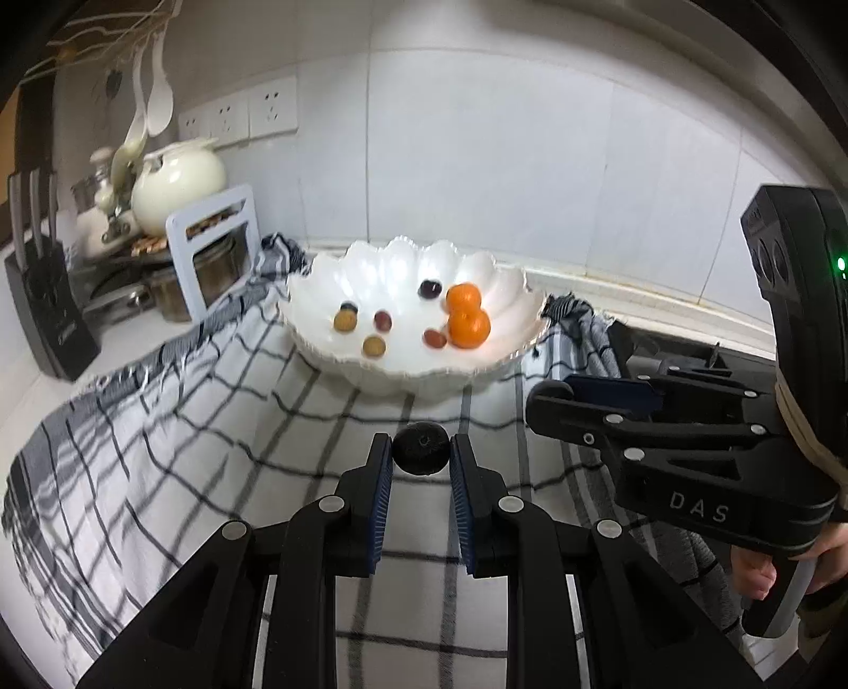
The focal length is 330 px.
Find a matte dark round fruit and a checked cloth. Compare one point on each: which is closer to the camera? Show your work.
Matte dark round fruit: pixel (422, 449), depth ≈ 11.6 cm
Checked cloth: pixel (211, 413), depth ≈ 27.0 cm
Comparison: 11.6 < 27.0
Closer: matte dark round fruit
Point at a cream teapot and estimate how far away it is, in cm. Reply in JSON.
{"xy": [177, 182], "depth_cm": 29.0}
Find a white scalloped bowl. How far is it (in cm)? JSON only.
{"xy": [339, 276], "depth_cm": 39.7}
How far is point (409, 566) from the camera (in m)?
0.182
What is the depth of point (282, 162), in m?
0.398
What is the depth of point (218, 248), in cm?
38.0
